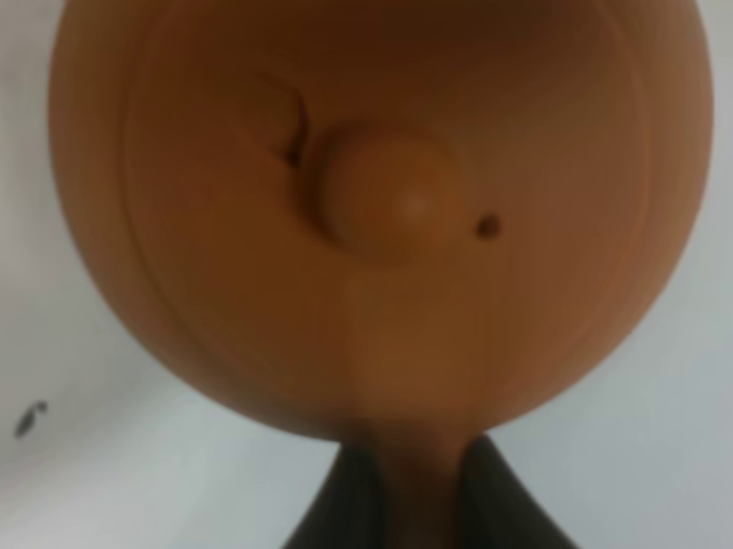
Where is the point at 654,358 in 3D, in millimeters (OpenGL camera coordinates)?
(126, -37, -344)

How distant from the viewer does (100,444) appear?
205 millimetres

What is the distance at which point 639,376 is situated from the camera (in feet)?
1.137

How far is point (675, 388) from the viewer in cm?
34.0

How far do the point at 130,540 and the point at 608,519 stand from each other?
21.5cm

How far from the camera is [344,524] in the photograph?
0.090 meters

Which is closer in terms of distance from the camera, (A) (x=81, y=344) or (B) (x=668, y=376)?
(A) (x=81, y=344)

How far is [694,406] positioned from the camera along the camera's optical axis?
336 mm

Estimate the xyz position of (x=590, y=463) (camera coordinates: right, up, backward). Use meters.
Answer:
(0.102, -0.086, -0.357)

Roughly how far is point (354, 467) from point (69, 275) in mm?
93

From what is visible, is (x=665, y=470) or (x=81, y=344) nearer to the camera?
(x=81, y=344)

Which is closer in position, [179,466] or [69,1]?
[69,1]

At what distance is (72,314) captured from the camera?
17.5cm

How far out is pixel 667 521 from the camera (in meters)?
0.342

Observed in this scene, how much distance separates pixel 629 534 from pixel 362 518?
29.7 cm

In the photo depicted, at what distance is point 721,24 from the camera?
1.043ft

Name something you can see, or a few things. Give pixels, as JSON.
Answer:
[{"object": "teapot", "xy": [382, 193]}]

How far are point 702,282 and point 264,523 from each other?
0.211 metres
